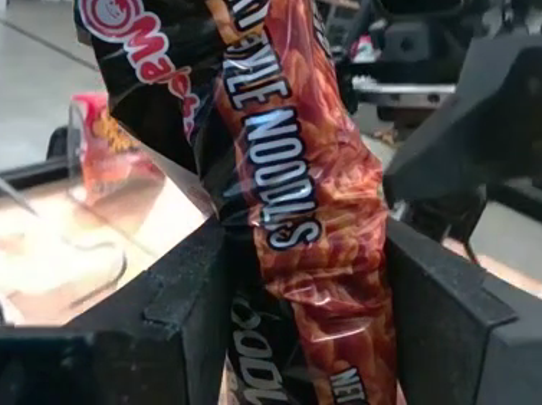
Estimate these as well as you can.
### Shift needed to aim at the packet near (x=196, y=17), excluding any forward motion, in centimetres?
left: 2, then up: 5

